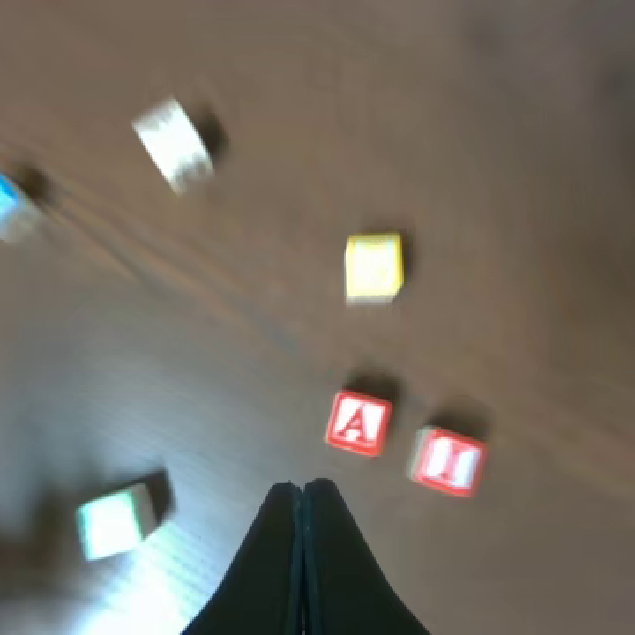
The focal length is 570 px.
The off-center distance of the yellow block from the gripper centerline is 5 cm right.
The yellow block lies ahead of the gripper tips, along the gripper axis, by 24 cm.
